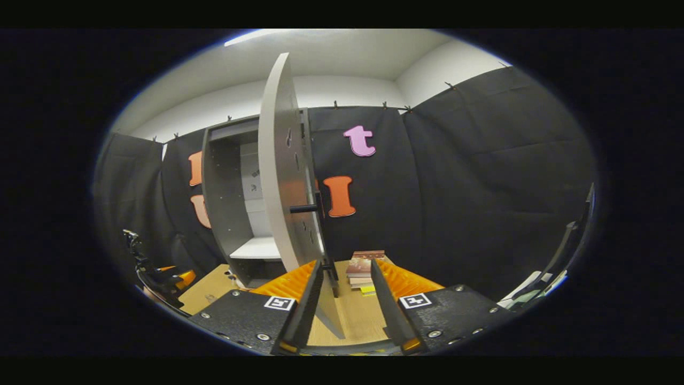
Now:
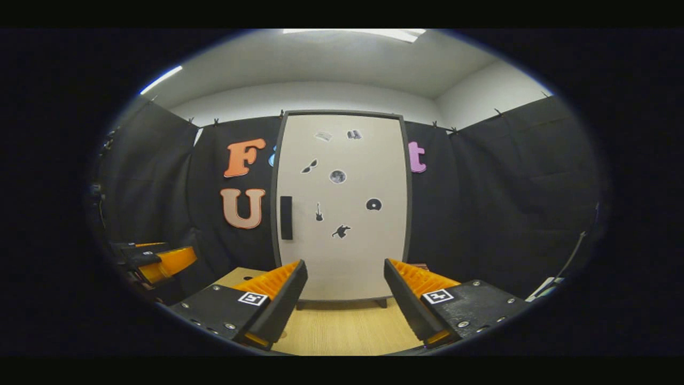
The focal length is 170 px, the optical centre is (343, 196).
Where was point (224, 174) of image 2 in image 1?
[190, 183]
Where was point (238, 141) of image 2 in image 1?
[196, 151]
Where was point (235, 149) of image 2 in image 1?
[195, 159]
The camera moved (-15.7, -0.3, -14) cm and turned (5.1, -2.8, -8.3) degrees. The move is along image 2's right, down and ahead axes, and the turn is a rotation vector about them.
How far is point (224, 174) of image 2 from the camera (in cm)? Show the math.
Match in image 1: (190, 183)
Lens distortion: too large to triangulate
Depth by eye ≈ 100.7 cm
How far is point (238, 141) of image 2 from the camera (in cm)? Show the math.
Match in image 1: (196, 151)
Lens distortion: too large to triangulate
Depth by eye ≈ 103.7 cm
